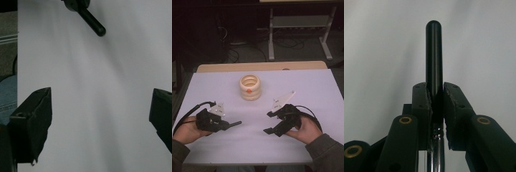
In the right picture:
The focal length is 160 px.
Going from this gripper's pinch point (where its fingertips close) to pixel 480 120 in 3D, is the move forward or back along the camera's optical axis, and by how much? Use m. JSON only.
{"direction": "back", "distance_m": 0.038}

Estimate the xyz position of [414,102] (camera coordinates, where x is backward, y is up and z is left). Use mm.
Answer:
(-84, -9, 8)

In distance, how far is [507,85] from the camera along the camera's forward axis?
189mm

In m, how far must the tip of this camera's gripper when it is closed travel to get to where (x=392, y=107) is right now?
0.080

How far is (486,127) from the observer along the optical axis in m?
0.069

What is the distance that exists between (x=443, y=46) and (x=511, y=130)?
0.124m

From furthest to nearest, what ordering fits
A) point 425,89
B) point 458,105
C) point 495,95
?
point 495,95 → point 425,89 → point 458,105

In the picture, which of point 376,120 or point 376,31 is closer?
point 376,120

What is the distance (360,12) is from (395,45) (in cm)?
6.9

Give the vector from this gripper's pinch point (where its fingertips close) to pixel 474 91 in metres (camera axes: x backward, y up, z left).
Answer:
(-0.072, 0.000, -0.047)

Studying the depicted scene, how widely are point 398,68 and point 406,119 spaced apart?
12.1 centimetres

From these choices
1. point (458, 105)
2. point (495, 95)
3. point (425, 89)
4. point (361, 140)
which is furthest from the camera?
point (495, 95)

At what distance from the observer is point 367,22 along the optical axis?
0.198 m

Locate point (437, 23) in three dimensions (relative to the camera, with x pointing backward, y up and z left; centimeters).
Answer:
(-11.2, 4.5, -0.5)

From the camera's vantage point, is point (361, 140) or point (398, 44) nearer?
point (361, 140)

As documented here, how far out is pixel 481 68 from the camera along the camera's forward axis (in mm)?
192

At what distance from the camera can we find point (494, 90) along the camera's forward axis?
0.612ft

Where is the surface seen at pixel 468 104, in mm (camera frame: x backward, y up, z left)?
(-82, -9, -20)

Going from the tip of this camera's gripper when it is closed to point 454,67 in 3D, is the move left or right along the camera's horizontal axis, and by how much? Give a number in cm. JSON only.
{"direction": "right", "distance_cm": 2.6}

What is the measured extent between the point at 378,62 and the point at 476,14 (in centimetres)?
14.3

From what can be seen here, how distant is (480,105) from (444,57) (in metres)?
0.071

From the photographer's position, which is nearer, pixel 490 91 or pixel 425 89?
pixel 425 89

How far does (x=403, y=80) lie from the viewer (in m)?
0.183

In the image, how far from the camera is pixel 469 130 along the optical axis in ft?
0.241

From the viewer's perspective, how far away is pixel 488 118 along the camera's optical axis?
75 millimetres

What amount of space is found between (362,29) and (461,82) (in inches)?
5.65

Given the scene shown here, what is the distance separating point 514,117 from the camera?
0.593ft
